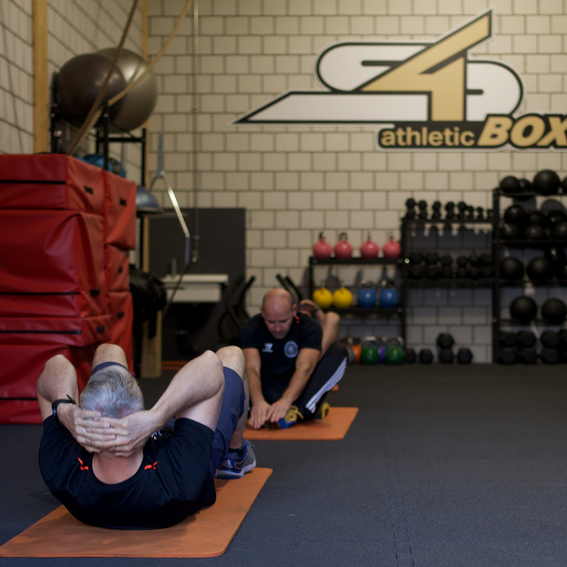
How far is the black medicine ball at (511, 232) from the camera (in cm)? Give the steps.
Opposite edges: (499, 231), (520, 231)
Real size ~ 22.7 cm
Size in the image = 520 - 499 = 21 px
Focal length ~ 680 px
Depth = focal length * real size / size in the image = 680 * 22.7 / 21 = 735.0 cm
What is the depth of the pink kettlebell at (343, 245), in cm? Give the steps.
Opposite edges: (343, 232), (343, 259)
Real size ~ 30.4 cm
Size in the image = 259 - 232 = 27 px
Depth = focal length * real size / size in the image = 680 * 30.4 / 27 = 765.6 cm
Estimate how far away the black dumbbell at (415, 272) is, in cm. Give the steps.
Opposite edges: (408, 271), (424, 271)
Real size ~ 17.6 cm
Size in the image = 424 - 408 = 16 px
Depth = focal length * real size / size in the image = 680 * 17.6 / 16 = 748.0 cm
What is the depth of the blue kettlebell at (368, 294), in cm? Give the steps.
Opposite edges: (367, 282), (367, 307)
Real size ~ 29.1 cm
Size in the image = 307 - 282 = 25 px
Depth = focal length * real size / size in the image = 680 * 29.1 / 25 = 791.5 cm
